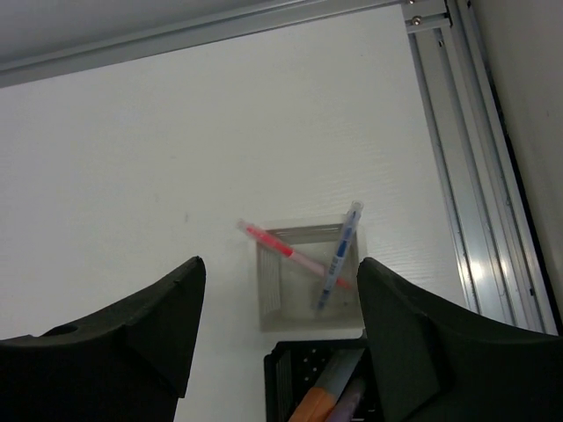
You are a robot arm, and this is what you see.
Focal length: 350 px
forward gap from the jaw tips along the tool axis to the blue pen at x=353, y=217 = 7 centimeters
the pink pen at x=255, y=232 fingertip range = 11 centimeters
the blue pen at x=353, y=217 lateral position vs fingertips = right by 5 centimeters
